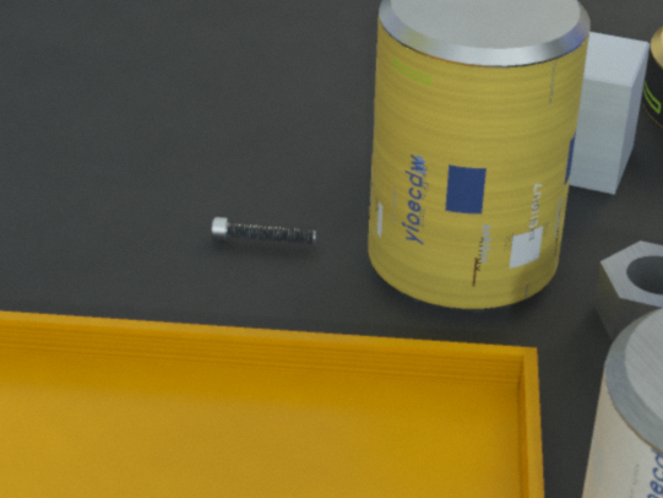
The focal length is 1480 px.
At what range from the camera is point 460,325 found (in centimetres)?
54.7

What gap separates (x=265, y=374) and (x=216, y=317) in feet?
0.14

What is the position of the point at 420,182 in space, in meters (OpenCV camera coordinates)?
(0.032, -0.024, 0.523)

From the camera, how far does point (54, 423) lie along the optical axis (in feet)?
1.62

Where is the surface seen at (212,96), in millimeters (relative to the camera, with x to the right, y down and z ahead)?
(-55, -70, 684)

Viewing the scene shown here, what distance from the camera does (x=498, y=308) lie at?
0.55 meters

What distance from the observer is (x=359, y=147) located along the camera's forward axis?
64.9cm

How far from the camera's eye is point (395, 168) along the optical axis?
0.53 meters

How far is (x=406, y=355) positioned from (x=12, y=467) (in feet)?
0.45

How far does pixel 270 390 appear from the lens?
51.0cm

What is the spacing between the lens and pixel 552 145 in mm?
518

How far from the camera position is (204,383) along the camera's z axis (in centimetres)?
51.2
